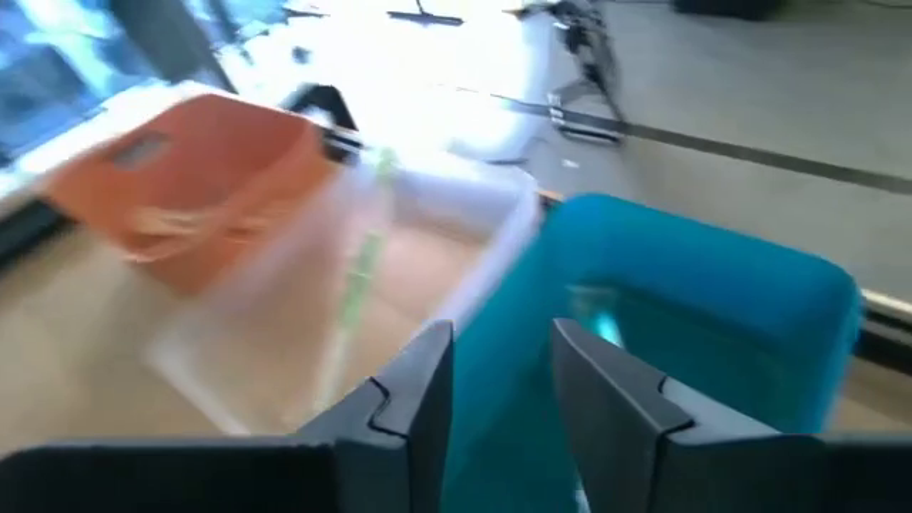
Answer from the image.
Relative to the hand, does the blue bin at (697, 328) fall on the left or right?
right

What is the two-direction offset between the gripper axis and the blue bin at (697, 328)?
right: 10.6 centimetres, then down: 6.0 centimetres

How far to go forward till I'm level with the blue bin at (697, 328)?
11.0 centimetres

